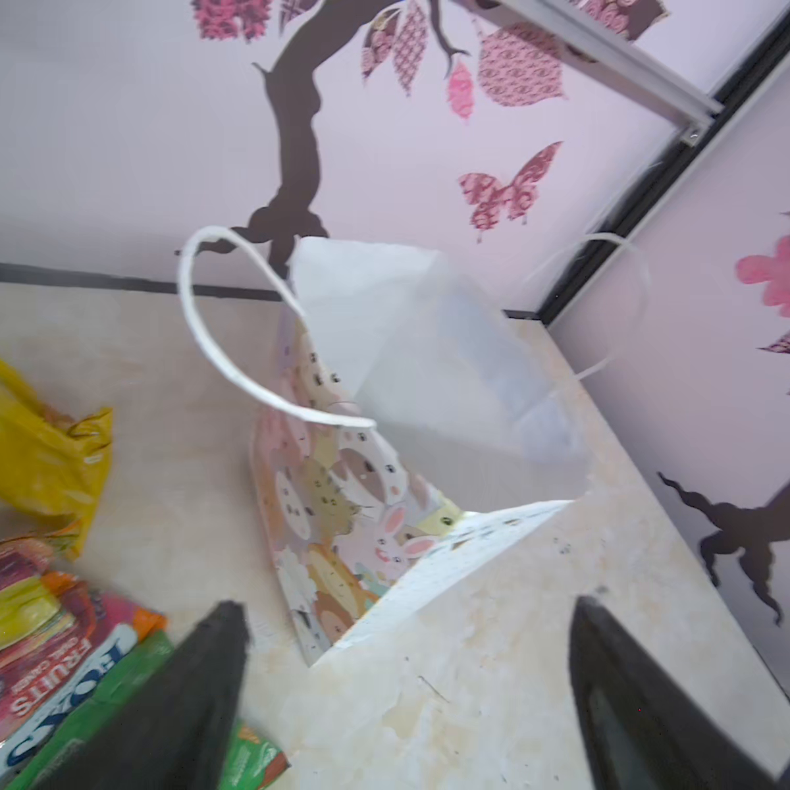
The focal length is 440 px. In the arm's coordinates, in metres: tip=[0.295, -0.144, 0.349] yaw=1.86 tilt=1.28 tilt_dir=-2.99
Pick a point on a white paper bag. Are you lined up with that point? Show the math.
White paper bag: pixel (345, 532)
Spot straight below the gripper: (199, 782)
Gap right in the image ≈ 0.035 m
Gap up in the image ≈ 0.098 m
Image right, in the arm's axes = (cos(yaw), sin(yaw)) = (cos(1.86), sin(1.86)) = (-0.285, 0.958)
Image up, in the arm's axes = (-sin(yaw), cos(yaw)) = (-0.958, -0.285)
Move = gap right · image right + gap up · image up = 0.035 · (-0.285, 0.958) + 0.098 · (-0.958, -0.285) = (-0.104, 0.006) m
Target = tip + move = (0.295, -0.144) + (-0.104, 0.006) = (0.191, -0.138) m
Distance to move = √((-0.104)² + 0.006²) = 0.104 m
Lined up (within 0.02 m)? 0.104 ≥ 0.02, so no
